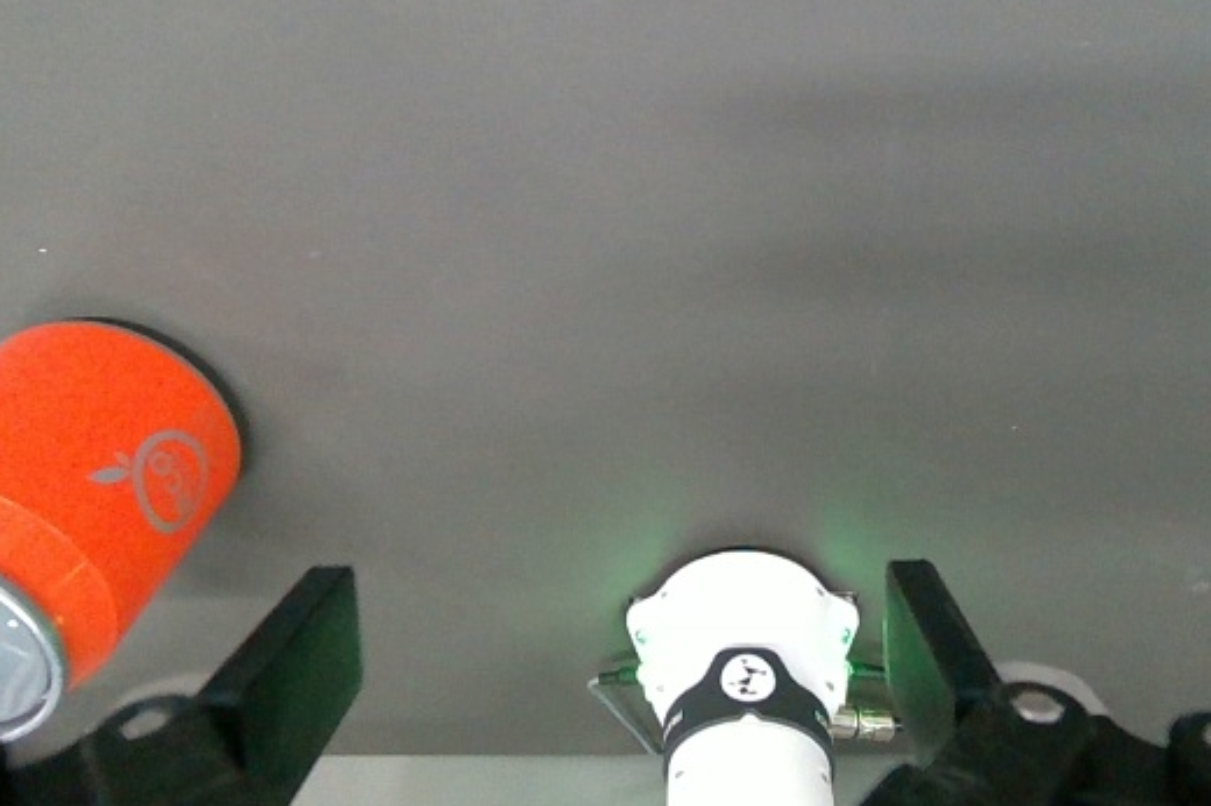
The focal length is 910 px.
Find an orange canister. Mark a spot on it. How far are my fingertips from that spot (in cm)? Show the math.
Where the fingertips would meet: at (626, 621), depth ≈ 16.4 cm
Orange canister: at (87, 443), depth ≈ 54.4 cm
Ahead = object depth - fingertip depth = 54.4 - 16.4 = 38.0 cm
Right of the fingertips ≈ -35.2 cm
Down from the fingertips ≈ 3.7 cm
Total distance = √(ahead² + right² + down²) = √(38.0² + (-35.2)² + 3.7²) = 51.9 cm
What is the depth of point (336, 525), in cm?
70.9
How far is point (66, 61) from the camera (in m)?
0.55
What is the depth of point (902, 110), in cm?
55.0
